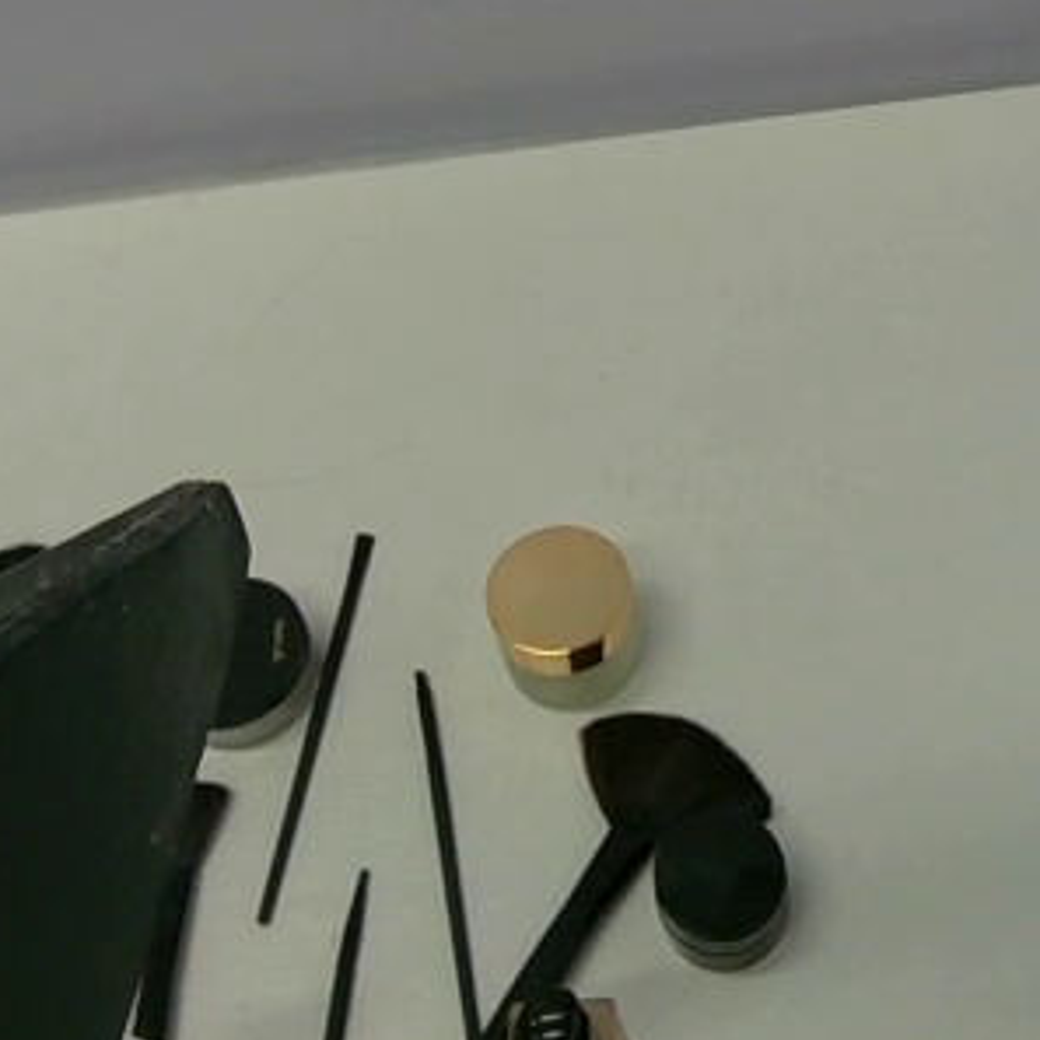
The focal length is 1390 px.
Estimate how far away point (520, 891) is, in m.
0.49
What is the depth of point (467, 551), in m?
0.58
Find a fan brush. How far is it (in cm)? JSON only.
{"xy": [656, 779], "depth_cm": 50.7}
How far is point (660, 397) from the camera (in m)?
0.63
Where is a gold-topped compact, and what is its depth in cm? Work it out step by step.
Location: (562, 607)
Edges: (537, 529), (595, 705)
Size in the image = sqrt((595 - 537)^2 + (705 - 529)^2) = 185 px
Actual size: about 7.0 cm
Depth = focal length * actual size / size in the image = 1390 * 7.0 / 185 = 52.6 cm
